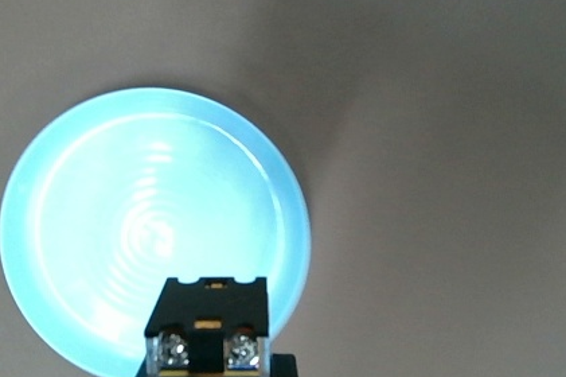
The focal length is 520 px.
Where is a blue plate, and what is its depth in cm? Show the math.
Position in the image: (149, 185)
Endpoints: (5, 275), (296, 179)
Size in the image = √((296 − 5)² + (275 − 179)²) = 306 px
True size ≈ 18.4 cm
Depth = focal length × true size ÷ size in the image = 520 × 18.4 ÷ 306 = 31.3 cm
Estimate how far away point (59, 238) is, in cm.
31.9
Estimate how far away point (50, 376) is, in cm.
34.3
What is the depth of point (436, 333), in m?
0.350
